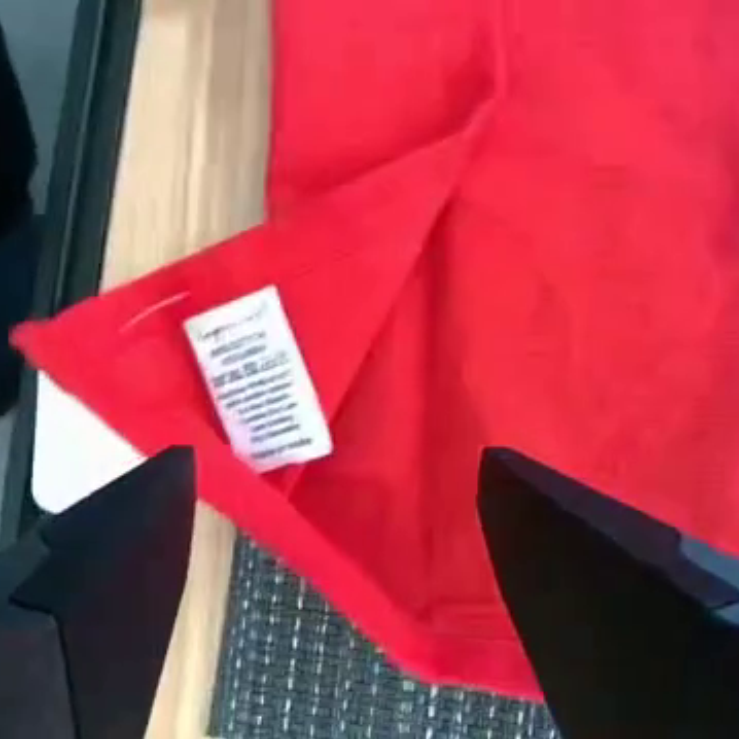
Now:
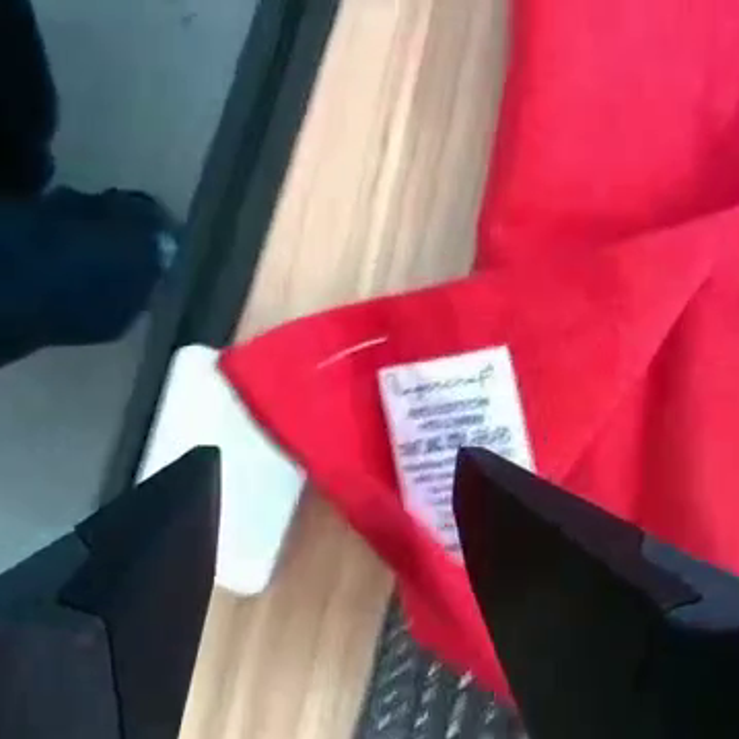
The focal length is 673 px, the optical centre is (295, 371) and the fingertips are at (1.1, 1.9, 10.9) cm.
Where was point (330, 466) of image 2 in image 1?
[146, 409]
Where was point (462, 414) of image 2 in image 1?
[250, 346]
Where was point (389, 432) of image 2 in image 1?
[201, 372]
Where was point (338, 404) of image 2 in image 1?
[150, 356]
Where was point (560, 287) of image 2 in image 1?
[321, 223]
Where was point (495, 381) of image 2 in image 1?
[268, 315]
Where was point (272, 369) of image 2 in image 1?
[82, 337]
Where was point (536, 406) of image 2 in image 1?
[304, 330]
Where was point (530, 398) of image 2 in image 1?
[298, 324]
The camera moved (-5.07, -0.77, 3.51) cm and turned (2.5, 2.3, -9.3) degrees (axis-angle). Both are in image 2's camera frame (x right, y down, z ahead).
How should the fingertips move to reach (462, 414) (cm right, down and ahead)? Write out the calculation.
Match in image 1: (250, 346)
Lens distortion: small
Without the rotation = (250, 346) rotated by (-2.5, -2.3, 9.3) degrees = (225, 366)
Parallax in x = 225 - 462 = -237 px
Pixels from centre = 225 - 295 = -70 px
Depth = (focal length * move right - pixels from centre * move ahead) / parallax = (673 * (-5.07) - (-70) * 3.51) / (-237) = (-3412.11 - (-245.7)) / (-237) = -3166.41 / (-237) = 13.4 cm
Right of the camera = (x - centre x) * depth / focal length = (462 - 295) * 13.4 / 673 = 3.3 cm
Down from the camera = (y - centre y) * depth / focal length = (414 - 371) * 13.4 / 673 = 0.9 cm
Offset = (right, down, depth) - fingertips = (3.3, 0.9, 13.4) - (1.1, 1.9, 10.9) = (2.2, -1.0, 2.5) cm
If I closed now, would that point be between the fingertips? no
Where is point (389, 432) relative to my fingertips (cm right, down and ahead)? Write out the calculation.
Match in image 1: (201, 372)
Lens distortion: small
Without the rotation = (201, 372) rotated by (-2.5, -2.3, 9.3) degrees = (172, 384)
Parallax in x = 172 - 389 = -217 px
Pixels from centre = 172 - 295 = -123 px
Depth = (focal length * move right - pixels from centre * move ahead) / parallax = (673 * (-5.07) - (-123) * 3.51) / (-217) = (-3412.11 - (-431.73)) / (-217) = -2980.38 / (-217) = 13.7 cm
Right of the camera = (x - centre x) * depth / focal length = (389 - 295) * 13.7 / 673 = 1.9 cm
Down from the camera = (y - centre y) * depth / focal length = (432 - 371) * 13.7 / 673 = 1.2 cm
Offset = (right, down, depth) - fingertips = (1.9, 1.2, 13.7) - (1.1, 1.9, 10.9) = (0.8, -0.7, 2.8) cm
If I closed now, would that point be between the fingertips? no
